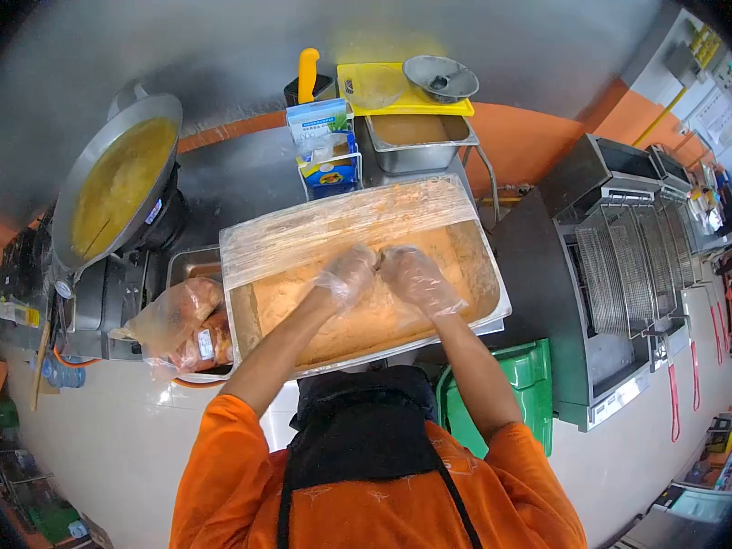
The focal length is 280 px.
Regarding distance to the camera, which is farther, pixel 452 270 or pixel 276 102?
pixel 276 102

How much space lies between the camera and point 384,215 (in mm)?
538

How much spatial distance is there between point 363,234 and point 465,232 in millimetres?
233

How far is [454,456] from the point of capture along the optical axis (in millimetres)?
269

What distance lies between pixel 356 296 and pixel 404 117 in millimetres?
561

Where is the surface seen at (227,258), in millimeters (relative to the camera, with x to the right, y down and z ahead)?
(-276, -33, 510)

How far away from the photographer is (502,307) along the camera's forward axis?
0.484m

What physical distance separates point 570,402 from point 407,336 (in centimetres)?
57.4

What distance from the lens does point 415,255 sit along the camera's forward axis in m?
0.428

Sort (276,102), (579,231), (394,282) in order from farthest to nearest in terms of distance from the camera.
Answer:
(276,102), (579,231), (394,282)

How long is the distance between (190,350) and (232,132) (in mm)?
769

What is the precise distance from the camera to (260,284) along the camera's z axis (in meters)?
0.630

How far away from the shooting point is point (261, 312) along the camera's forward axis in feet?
1.998

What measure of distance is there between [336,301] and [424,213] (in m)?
0.266

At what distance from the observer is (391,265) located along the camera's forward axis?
1.471 ft

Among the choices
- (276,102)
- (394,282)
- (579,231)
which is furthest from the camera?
(276,102)

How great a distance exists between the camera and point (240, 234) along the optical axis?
0.531 meters

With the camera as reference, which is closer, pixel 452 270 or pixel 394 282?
pixel 394 282

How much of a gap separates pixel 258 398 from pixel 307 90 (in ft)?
1.797

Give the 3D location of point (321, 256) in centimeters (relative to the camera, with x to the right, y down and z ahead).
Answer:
(-8.3, -3.3, 51.7)

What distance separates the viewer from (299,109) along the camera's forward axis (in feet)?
1.544

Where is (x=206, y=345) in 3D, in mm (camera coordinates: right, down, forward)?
(-349, 156, 531)

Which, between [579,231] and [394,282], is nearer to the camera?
[394,282]
